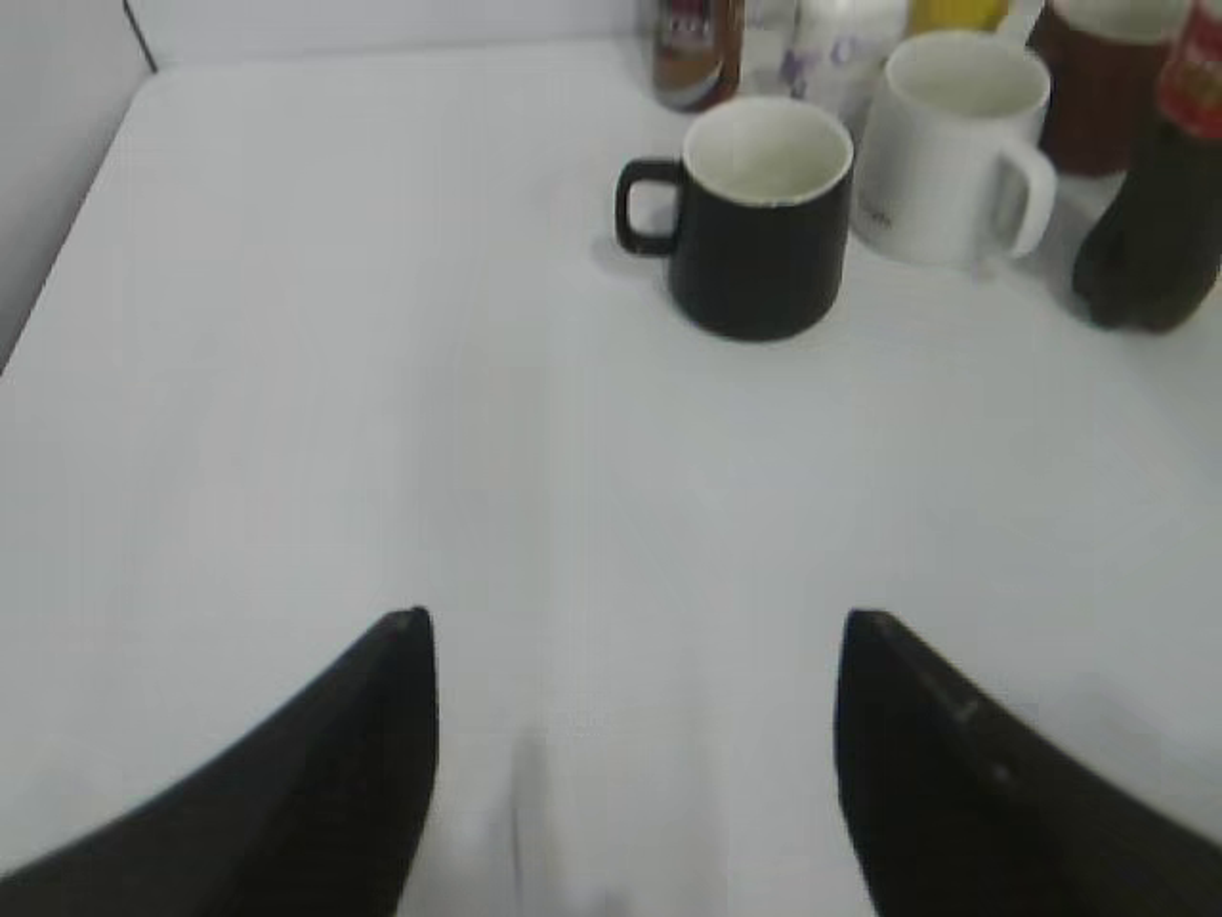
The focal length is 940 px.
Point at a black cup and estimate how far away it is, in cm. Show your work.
Pixel: (757, 239)
Edge pixels: (723, 333), (740, 101)
Size in pixels = √((740 − 723)² + (333 − 101)²) = 233 px
Real size ≈ 11.5 cm
Depth = focal length × real size / size in pixels = 940 × 11.5 / 233 = 46.4 cm
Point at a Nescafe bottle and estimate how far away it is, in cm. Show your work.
Pixel: (697, 42)
Edge pixels: (653, 55), (739, 55)
Size in pixels = 739 − 653 = 86 px
Real size ≈ 5.3 cm
Depth = focal length × real size / size in pixels = 940 × 5.3 / 86 = 57.9 cm
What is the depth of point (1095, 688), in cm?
35.4
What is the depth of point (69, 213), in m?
0.583
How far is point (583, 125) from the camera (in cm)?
60.4
